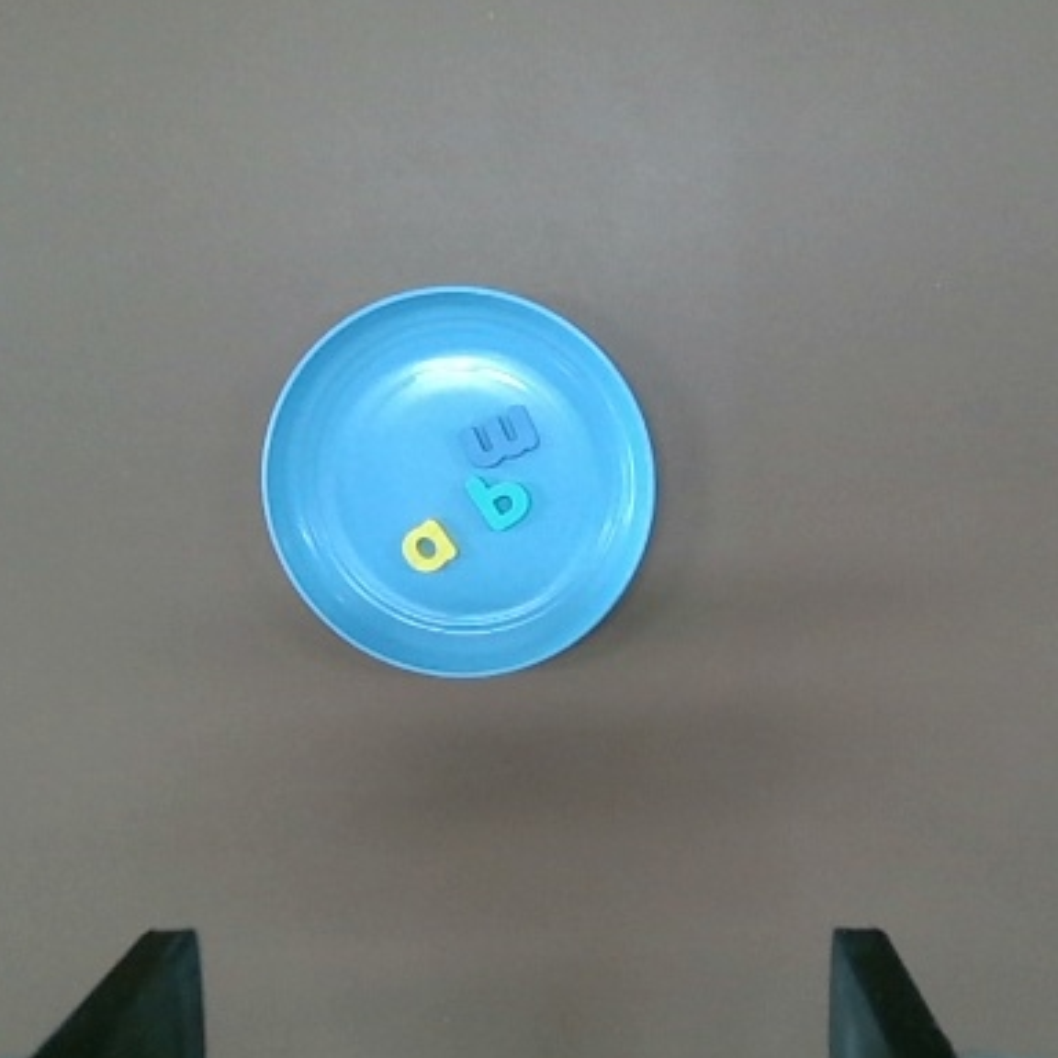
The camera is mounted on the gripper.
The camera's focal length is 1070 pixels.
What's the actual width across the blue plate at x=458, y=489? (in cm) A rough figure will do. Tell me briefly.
Just about 20 centimetres.
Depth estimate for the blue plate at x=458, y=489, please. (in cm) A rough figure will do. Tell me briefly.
Looks like 55 centimetres.
